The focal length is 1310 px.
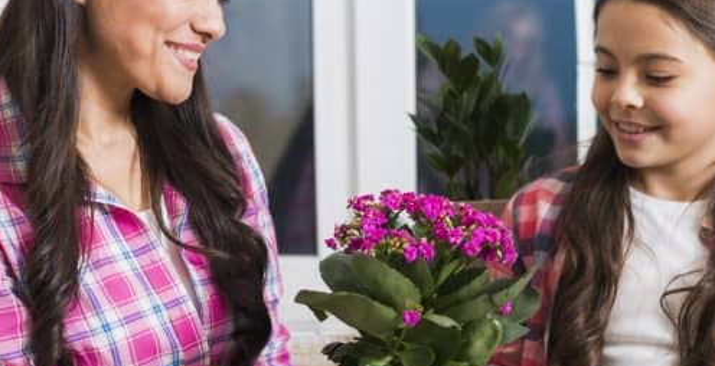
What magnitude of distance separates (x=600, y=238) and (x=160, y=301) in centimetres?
53

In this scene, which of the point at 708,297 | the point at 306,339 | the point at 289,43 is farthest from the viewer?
the point at 289,43

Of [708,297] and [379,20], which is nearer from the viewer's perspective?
[708,297]

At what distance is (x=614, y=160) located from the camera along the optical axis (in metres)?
1.64

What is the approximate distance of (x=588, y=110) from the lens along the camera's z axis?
2.13 meters

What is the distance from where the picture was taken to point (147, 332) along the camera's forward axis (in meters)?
1.48

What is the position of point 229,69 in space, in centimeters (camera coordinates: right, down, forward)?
(-23, -20, 234)

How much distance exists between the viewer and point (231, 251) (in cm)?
159

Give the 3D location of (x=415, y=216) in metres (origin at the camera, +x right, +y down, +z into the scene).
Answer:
(0.06, 0.03, 1.28)

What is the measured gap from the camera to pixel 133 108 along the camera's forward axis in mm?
1617

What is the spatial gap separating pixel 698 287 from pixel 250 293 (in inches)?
21.1

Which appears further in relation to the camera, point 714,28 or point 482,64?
point 482,64

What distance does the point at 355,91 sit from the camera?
7.10 feet

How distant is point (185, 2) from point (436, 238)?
1.35 feet

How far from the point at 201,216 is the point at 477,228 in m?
0.44

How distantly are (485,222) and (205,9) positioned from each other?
42 cm

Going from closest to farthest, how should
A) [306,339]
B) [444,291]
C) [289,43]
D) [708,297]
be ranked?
[444,291]
[708,297]
[306,339]
[289,43]

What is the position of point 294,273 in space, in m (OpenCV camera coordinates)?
(-0.11, 0.15, 2.20)

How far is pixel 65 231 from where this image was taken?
55.3 inches

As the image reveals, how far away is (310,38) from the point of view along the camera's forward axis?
2291mm

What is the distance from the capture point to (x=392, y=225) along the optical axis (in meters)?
1.28

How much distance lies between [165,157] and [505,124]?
554 millimetres

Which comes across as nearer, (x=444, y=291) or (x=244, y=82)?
(x=444, y=291)
